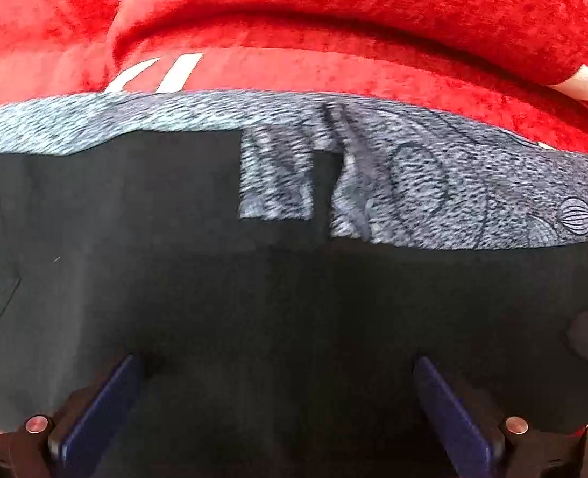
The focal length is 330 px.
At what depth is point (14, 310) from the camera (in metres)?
0.120

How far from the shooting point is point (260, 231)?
126mm

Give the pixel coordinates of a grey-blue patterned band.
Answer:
(461, 191)

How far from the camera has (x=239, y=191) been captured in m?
0.129

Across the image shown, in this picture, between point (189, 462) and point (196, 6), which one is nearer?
point (189, 462)

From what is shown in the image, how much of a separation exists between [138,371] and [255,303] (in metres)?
0.051

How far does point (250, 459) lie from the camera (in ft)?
0.340

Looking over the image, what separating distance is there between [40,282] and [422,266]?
0.569 feet

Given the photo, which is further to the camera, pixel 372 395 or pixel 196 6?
pixel 196 6

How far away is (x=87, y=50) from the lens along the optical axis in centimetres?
19.8

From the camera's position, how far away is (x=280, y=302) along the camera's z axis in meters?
0.120

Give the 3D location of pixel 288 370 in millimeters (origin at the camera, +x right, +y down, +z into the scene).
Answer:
(-2, 48, 113)

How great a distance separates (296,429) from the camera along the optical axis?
0.107 metres

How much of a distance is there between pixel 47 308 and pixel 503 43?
0.967ft

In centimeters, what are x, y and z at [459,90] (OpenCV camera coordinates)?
(11.2, -10.1, 18.8)

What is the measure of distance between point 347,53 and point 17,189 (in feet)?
0.709

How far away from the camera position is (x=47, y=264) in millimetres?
127
